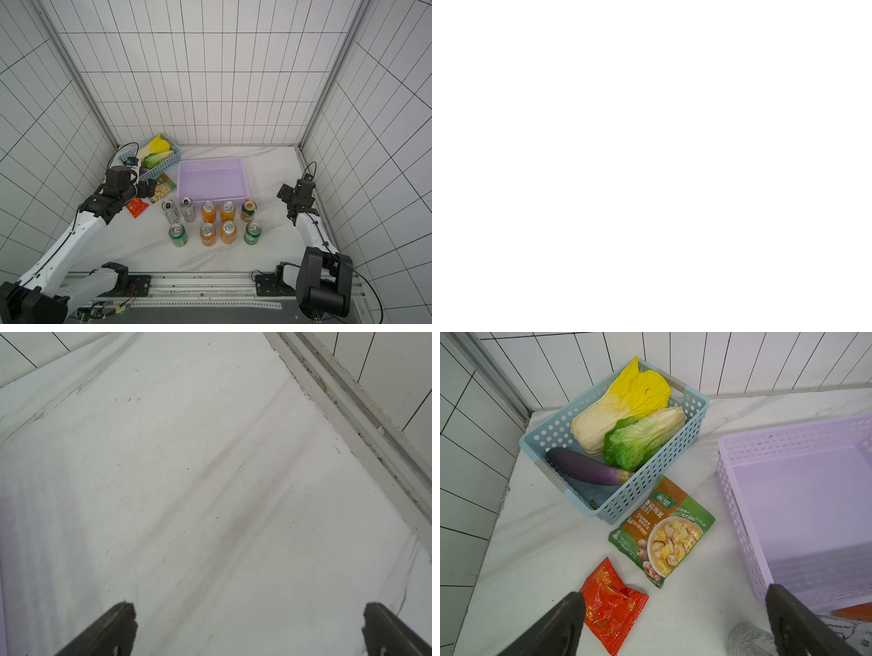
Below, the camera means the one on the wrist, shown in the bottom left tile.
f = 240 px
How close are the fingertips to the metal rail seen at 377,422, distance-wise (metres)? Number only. 0.260
